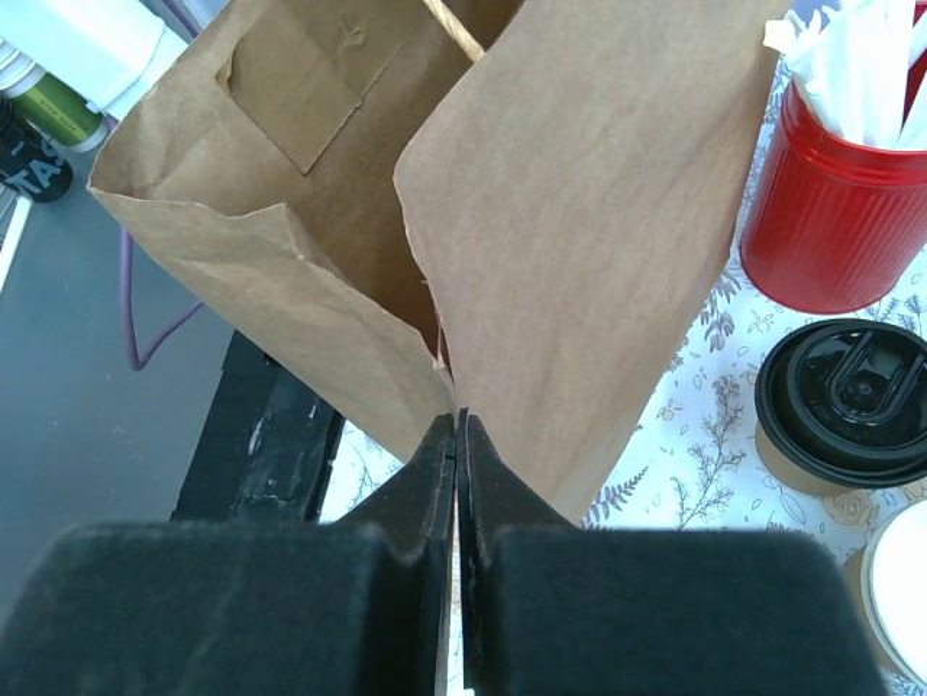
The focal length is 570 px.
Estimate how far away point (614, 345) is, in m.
0.24
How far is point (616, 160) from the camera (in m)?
0.19
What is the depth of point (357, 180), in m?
0.23
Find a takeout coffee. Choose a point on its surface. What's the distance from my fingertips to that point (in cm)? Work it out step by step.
Where the fingertips would meet: pixel (458, 427), depth ≈ 14.9 cm
Takeout coffee: pixel (848, 400), depth ≈ 26.9 cm
Forward = object depth - fingertip depth = 26.9 - 14.9 = 12.0 cm
Right of the fingertips ≈ 18.5 cm
Down from the fingertips ≈ 0.3 cm
Total distance = √(forward² + right² + down²) = √(12.0² + 18.5² + 0.3²) = 22.1 cm
